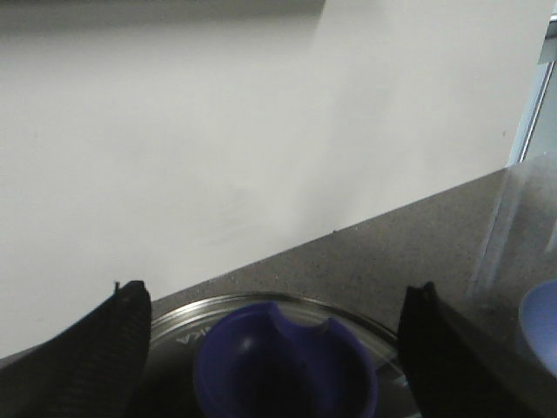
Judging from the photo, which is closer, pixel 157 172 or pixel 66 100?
pixel 66 100

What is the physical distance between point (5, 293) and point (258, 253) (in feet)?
0.800

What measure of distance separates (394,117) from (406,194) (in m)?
0.130

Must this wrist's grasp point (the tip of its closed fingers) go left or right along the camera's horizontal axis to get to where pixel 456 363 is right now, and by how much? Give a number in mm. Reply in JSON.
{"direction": "right", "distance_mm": 35}

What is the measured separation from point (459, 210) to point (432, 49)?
0.739 feet

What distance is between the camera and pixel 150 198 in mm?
384

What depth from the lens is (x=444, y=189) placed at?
646mm

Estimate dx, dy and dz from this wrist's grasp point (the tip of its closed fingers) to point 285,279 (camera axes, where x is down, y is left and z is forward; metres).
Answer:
(0.063, -0.008, 0.351)

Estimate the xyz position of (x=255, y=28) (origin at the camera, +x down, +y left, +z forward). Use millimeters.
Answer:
(-140, 20, 370)

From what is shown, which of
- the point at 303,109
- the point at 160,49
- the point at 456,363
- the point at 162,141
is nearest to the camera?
the point at 456,363

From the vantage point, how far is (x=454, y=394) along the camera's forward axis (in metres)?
0.085

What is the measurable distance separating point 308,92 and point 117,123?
0.186 m

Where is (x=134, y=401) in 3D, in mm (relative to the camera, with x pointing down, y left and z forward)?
(90, 62, 185)

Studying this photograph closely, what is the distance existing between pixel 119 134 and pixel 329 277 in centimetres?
26.4

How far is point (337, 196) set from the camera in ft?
1.714

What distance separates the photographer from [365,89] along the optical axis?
0.470 metres

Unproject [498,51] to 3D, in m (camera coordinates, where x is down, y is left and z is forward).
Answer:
(-0.183, -0.287, 0.567)

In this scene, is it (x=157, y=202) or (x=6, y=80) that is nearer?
(x=6, y=80)

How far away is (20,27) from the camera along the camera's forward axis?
280mm

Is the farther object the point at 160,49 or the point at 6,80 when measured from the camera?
the point at 160,49

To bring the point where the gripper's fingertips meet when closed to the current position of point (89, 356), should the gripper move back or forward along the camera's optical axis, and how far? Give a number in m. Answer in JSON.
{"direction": "back", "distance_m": 0.039}

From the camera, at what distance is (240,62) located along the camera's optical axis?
376 mm

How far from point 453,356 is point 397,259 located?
1.414 feet

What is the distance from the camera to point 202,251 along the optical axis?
0.443 meters

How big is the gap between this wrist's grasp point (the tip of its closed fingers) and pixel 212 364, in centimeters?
4.4

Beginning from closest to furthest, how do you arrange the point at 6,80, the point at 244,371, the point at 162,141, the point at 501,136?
the point at 244,371 < the point at 6,80 < the point at 162,141 < the point at 501,136

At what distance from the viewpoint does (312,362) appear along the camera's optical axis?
0.501 ft
